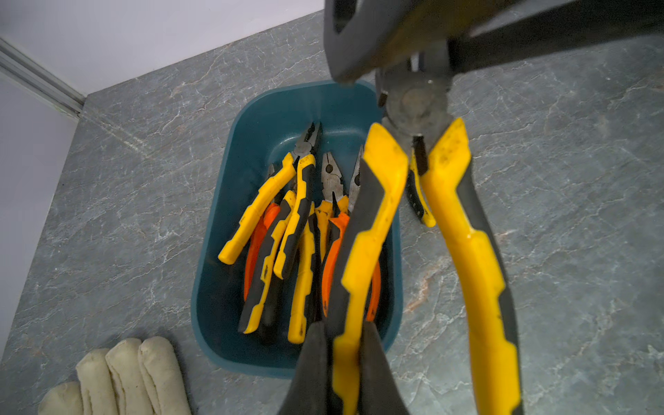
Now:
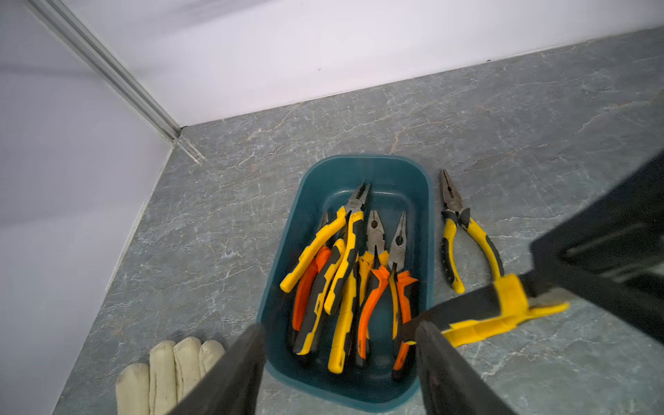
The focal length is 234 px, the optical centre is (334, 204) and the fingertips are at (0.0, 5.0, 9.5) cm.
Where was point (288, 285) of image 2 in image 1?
[229, 255]
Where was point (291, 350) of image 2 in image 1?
[239, 330]
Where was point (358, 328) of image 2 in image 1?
[321, 288]
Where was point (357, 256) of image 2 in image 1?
[311, 207]
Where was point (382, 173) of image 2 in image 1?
[333, 108]
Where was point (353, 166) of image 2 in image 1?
[297, 105]
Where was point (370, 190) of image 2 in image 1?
[321, 131]
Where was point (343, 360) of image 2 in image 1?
[304, 327]
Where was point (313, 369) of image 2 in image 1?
[275, 345]
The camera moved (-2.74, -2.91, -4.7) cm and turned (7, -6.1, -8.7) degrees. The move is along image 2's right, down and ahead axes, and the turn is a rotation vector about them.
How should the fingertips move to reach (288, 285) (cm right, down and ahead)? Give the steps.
Match in image 1: (229, 255)
Lens distortion: small
Corrected for the turn = (229, 255) rotated by (-7, 6.1, 8.7) degrees = (247, 268)
Shift in x = 247 - 288 = -41 px
Pixels from centre = 247 - 334 = -87 px
Depth = (focal length * move right - pixels from centre * move ahead) / shift = (234 * (-2.74) - (-87) * (-4.7)) / (-41) = (-641.16 - 408.9) / (-41) = -1050.06 / (-41) = 25.6 cm
Right of the camera: about -5.1 cm
Down from the camera: about 8.4 cm
From the fingertips = (right, down, depth) - fingertips = (-5.1, 8.4, 25.6) - (0.0, 5.0, 9.5) = (-5.1, 3.4, 16.1) cm
Between the fingers? no
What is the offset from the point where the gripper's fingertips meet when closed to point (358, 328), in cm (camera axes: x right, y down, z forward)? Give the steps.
Match in image 1: (321, 288)
Lens distortion: small
Corrected for the turn = (321, 288) rotated by (-7, 6.1, 8.7) degrees = (330, 320)
Shift in x = 330 - 358 = -28 px
Pixels from centre = 330 - 334 = -4 px
Depth = (focal length * move right - pixels from centre * move ahead) / shift = (234 * (-2.74) - (-4) * (-4.7)) / (-28) = (-641.16 - 18.8) / (-28) = -659.96 / (-28) = 23.6 cm
Right of the camera: about 2.4 cm
Down from the camera: about 11.8 cm
From the fingertips = (right, down, depth) - fingertips = (2.4, 11.8, 23.6) - (0.0, 5.0, 9.5) = (2.4, 6.8, 14.1) cm
Between the fingers? no
